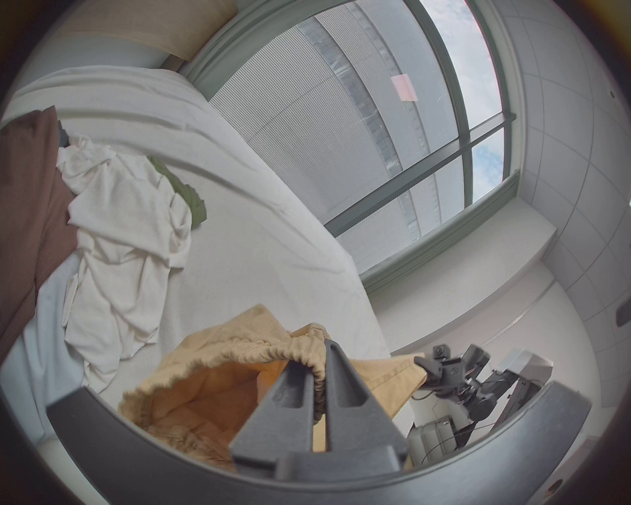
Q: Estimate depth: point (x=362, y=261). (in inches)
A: 72.7 in.
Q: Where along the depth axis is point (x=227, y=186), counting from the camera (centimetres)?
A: 43.9 cm.
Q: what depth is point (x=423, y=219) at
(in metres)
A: 1.625 m.
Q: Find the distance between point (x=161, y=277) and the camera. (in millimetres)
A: 165 mm.
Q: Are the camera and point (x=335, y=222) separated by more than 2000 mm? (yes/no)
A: No.
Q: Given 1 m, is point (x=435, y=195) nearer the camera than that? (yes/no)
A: No.
